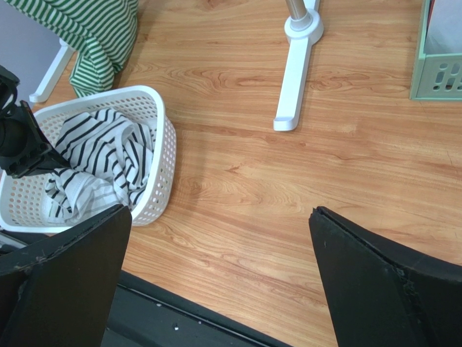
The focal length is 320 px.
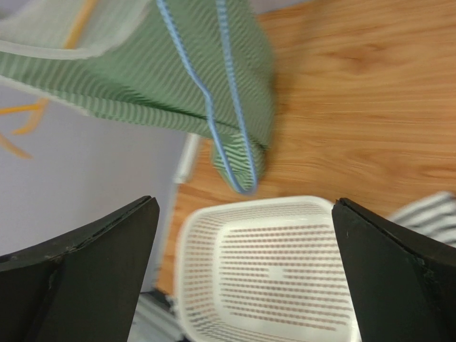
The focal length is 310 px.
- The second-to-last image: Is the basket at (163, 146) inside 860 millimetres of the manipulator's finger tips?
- Yes
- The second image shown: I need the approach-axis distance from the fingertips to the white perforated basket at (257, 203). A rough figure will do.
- 203 millimetres or so.
